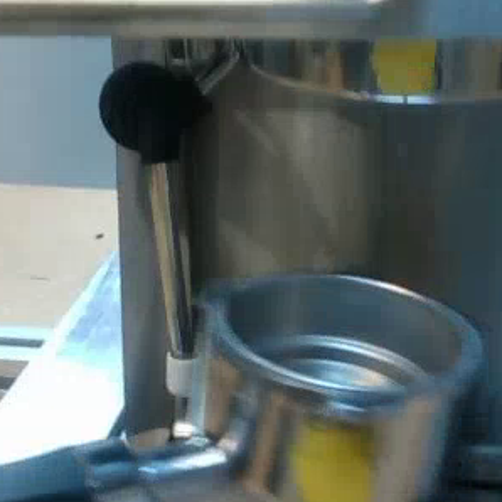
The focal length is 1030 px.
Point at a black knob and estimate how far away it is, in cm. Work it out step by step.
Location: (149, 105)
Edges: (106, 81), (184, 131)
Size in pixels = √((184 - 106)² + (131 - 81)²) = 93 px
Real size ≈ 2.7 cm
Distance = focal length · real size / size in pixels = 1030 · 2.7 / 93 = 29.9 cm
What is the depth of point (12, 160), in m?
1.170
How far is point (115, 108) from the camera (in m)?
0.312
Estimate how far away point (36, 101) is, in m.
1.149
